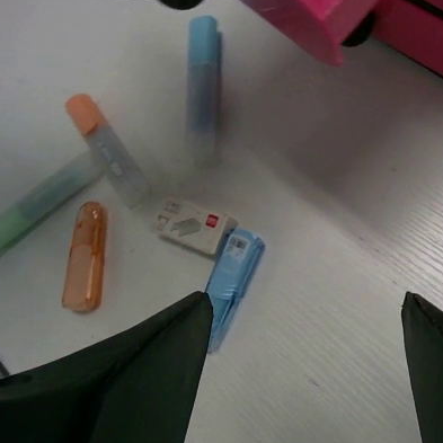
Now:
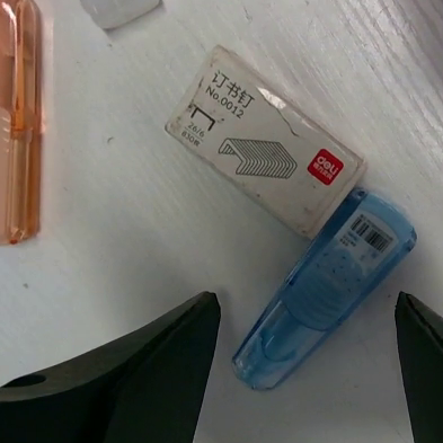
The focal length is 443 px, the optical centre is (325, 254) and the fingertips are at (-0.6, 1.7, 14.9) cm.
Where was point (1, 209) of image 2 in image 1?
[84, 290]
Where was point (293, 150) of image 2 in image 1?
[199, 218]
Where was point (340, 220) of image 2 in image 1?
[224, 242]
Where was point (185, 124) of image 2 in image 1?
[157, 224]
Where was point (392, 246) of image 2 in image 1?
[248, 245]
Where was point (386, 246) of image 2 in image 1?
[245, 246]
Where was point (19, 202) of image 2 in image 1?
[92, 285]
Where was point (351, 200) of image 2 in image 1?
[227, 233]
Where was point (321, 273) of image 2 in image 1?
[221, 269]
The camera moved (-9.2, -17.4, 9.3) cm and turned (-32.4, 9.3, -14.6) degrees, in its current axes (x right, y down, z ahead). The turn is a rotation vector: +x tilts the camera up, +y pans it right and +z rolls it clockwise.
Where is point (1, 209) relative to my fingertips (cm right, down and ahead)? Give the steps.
Match in image 1: (84, 290)
Lens distortion: small
With the camera's turn undone = (84, 290) rotated by (32.4, -9.3, 14.6) degrees = (-42, -91)
Disparity in y = -91 - 209 = -300 px
Pixels from centre = -91 - 254 = -345 px
Depth = (focal length * move down - pixels from centre * move ahead) / disparity = (443 * (-17.4) - (-345) * 9.3) / (-300) = (-7708.2 - (-3208.5)) / (-300) = -4499.7 / (-300) = 15.0 cm
Right of the camera: about -11.1 cm
Down from the camera: about -1.6 cm
From the fingertips = (right, down, depth) - fingertips = (-11.1, -1.6, 15.0) - (-0.6, 1.7, 14.9) = (-10.5, -3.3, 0.1) cm
Would closing now pinch that exact spot? no
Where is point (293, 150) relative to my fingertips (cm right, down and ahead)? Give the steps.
Match in image 1: (199, 218)
Lens distortion: small
With the camera's turn undone = (199, 218) rotated by (32.4, -9.3, 14.6) degrees = (124, -153)
Disparity in y = -153 - 150 = -303 px
Pixels from centre = -153 - 254 = -407 px
Depth = (focal length * move down - pixels from centre * move ahead) / disparity = (443 * (-17.4) - (-407) * 9.3) / (-303) = (-7708.2 - (-3785.1)) / (-303) = -3923.1 / (-303) = 12.9 cm
Right of the camera = (x - centre x) * depth / focal length = (293 - 325) * 12.9 / 443 = -0.9 cm
Down from the camera = (y - centre y) * depth / focal length = (150 - 254) * 12.9 / 443 = -3.0 cm
From the fingertips = (right, down, depth) - fingertips = (-0.9, -3.0, 12.9) - (-0.6, 1.7, 14.9) = (-0.3, -4.7, -2.0) cm
Would closing now pinch that exact spot? no
